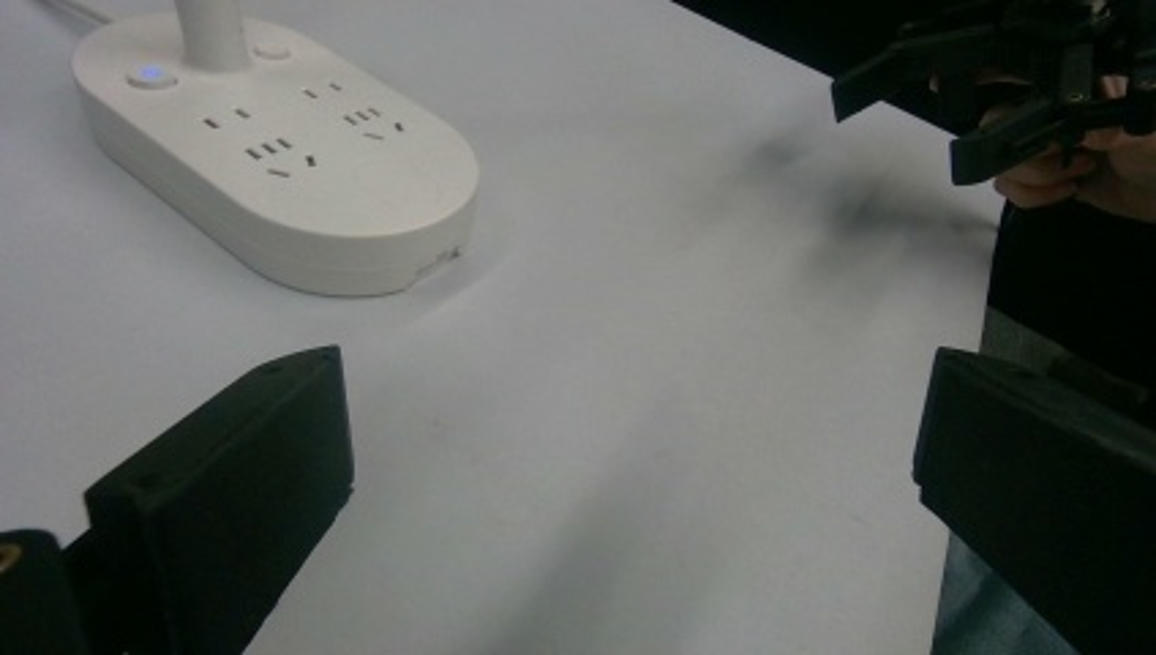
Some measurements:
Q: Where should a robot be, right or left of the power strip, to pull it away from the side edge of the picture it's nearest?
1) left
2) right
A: 2)
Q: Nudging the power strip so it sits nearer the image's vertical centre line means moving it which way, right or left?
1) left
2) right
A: 2)
